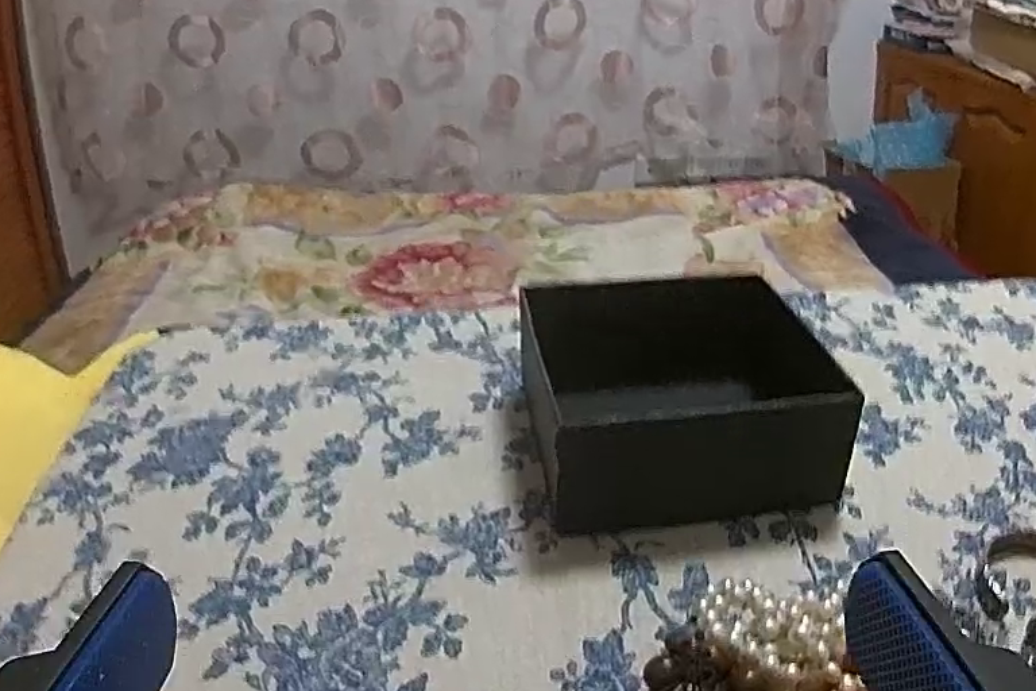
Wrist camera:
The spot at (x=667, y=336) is 2.7cm above the work surface.
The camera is 22.9cm above the work surface.
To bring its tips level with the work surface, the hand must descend 13.8cm.
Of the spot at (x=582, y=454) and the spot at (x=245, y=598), the spot at (x=582, y=454) is higher.
